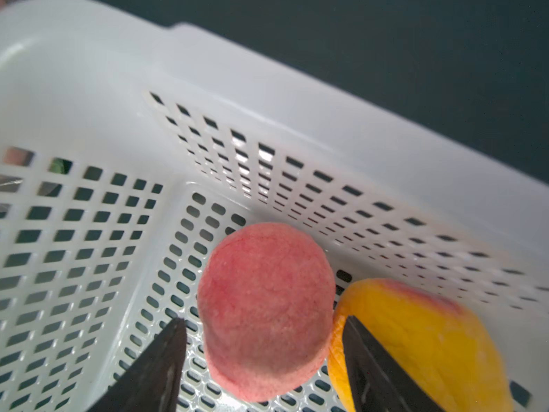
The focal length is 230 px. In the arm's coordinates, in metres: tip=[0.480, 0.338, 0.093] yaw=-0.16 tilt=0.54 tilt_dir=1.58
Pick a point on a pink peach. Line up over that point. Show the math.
Pink peach: pixel (265, 312)
Where the gripper would land: (261, 332)
Gap right in the picture ≈ 0.002 m
Gap up in the picture ≈ 0.011 m
Picture right, in the arm's axes = (cos(yaw), sin(yaw)) = (cos(-0.16), sin(-0.16)) = (0.987, -0.159)
Picture up, in the arm's axes = (-sin(yaw), cos(yaw)) = (0.159, 0.987)
Move = gap right * picture right + gap up * picture up = 0.002 * (0.987, -0.159) + 0.011 * (0.159, 0.987) = (0.004, 0.011) m
Target = tip + move = (0.480, 0.338) + (0.004, 0.011) = (0.484, 0.349) m
Length of the move = sqrt(0.004^2 + 0.011^2) = 0.012 m
Lined up before the move (within 0.02 m)? 0.012 < 0.02, so yes
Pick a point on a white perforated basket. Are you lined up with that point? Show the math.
White perforated basket: pixel (62, 84)
Where the gripper would land: (261, 332)
Gap right in the picture ≈ -0.068 m
Gap up in the picture ≈ 0.086 m
Picture right, in the arm's axes = (cos(yaw), sin(yaw)) = (cos(-0.16), sin(-0.16)) = (0.987, -0.159)
Picture up, in the arm's axes = (-sin(yaw), cos(yaw)) = (0.159, 0.987)
Move = gap right * picture right + gap up * picture up = -0.068 * (0.987, -0.159) + 0.086 * (0.159, 0.987) = (-0.053, 0.096) m
Target = tip + move = (0.480, 0.338) + (-0.053, 0.096) = (0.427, 0.434) m
Length of the move = sqrt((-0.053)^2 + 0.096^2) = 0.110 m
Lined up (within 0.02 m)? 0.110 >= 0.02, so no
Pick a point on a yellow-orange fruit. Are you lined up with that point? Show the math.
Yellow-orange fruit: pixel (425, 337)
Where the gripper would land: (261, 332)
Gap right in the picture ≈ 0.063 m
Gap up in the picture ≈ 0.001 m
Picture right, in the arm's axes = (cos(yaw), sin(yaw)) = (cos(-0.16), sin(-0.16)) = (0.987, -0.159)
Picture up, in the arm's axes = (-sin(yaw), cos(yaw)) = (0.159, 0.987)
Move = gap right * picture right + gap up * picture up = 0.063 * (0.987, -0.159) + 0.001 * (0.159, 0.987) = (0.062, -0.009) m
Target = tip + move = (0.480, 0.338) + (0.062, -0.009) = (0.542, 0.329) m
Length of the move = sqrt(0.062^2 + (-0.009)^2) = 0.063 m
Lined up (within 0.02 m)? 0.063 >= 0.02, so no
